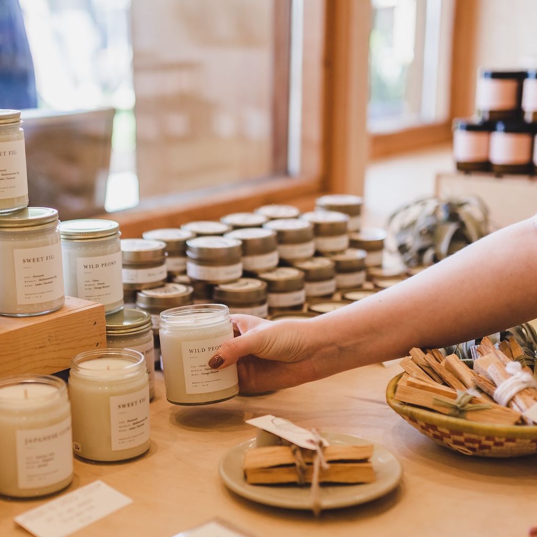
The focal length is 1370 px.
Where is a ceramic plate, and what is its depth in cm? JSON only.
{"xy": [304, 495], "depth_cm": 111.5}
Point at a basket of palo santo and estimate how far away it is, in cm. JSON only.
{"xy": [485, 399], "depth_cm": 119.6}
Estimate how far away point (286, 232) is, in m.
1.645
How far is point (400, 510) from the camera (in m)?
1.122
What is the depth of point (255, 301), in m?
1.524
